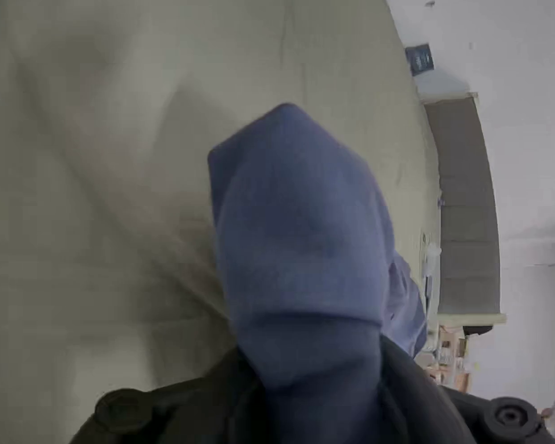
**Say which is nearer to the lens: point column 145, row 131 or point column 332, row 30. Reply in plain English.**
In the comparison between point column 145, row 131 and point column 332, row 30, the closer to the camera is point column 145, row 131.

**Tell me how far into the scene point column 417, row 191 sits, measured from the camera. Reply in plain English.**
Measured from the camera, point column 417, row 191 is 59.9 cm away.

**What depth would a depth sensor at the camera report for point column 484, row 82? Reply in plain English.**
Along the camera's viewing axis, point column 484, row 82 is 92.0 cm out.

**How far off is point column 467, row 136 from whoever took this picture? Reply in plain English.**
The depth of point column 467, row 136 is 95.7 cm.

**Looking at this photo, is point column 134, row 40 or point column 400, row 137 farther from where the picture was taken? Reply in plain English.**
Of point column 134, row 40 and point column 400, row 137, the one with the larger depth is point column 400, row 137.

